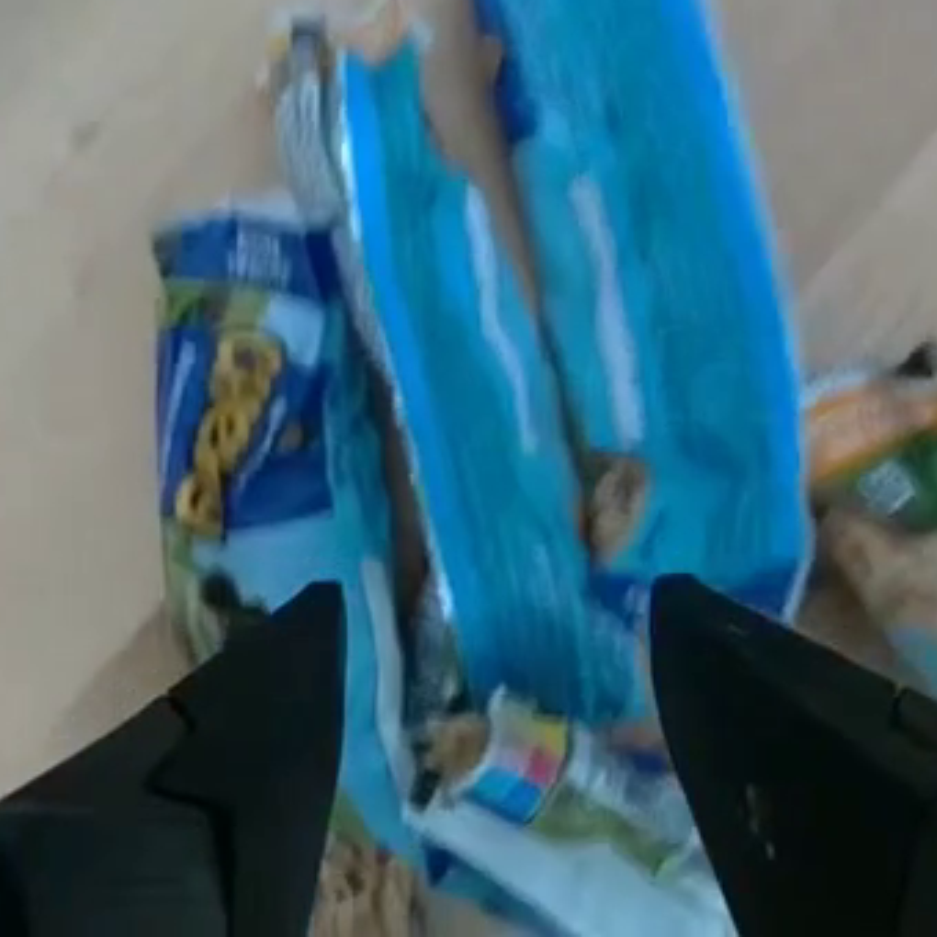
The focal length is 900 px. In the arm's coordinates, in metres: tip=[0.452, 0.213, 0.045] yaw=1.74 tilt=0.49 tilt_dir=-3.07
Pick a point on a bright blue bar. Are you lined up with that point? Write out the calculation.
Bright blue bar: pixel (445, 536)
Where the gripper would land: (471, 602)
Offset right in the picture ≈ -0.004 m
Offset up in the picture ≈ 0.010 m
Picture right, in the arm's axes = (cos(yaw), sin(yaw)) = (cos(1.74), sin(1.74)) = (-0.168, 0.986)
Picture up, in the arm's axes = (-sin(yaw), cos(yaw)) = (-0.986, -0.168)
Move = offset right × picture right + offset up × picture up = -0.004 × (-0.168, 0.986) + 0.010 × (-0.986, -0.168) = (-0.009, -0.006) m
Goal = tip + move = (0.452, 0.213) + (-0.009, -0.006) = (0.443, 0.207) m
Length of the move = √((-0.009)² + (-0.006)²) = 0.011 m
Lined up (within 0.02 m)? 0.011 < 0.02, so yes
